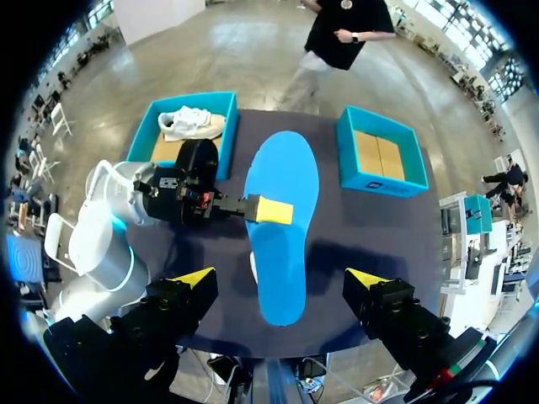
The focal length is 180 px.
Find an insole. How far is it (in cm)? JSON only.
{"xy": [283, 172], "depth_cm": 21.1}
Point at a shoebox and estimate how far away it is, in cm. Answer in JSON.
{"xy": [402, 159], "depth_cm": 69.6}
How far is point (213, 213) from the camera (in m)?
0.18
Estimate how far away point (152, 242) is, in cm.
51.4
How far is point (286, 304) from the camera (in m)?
0.20
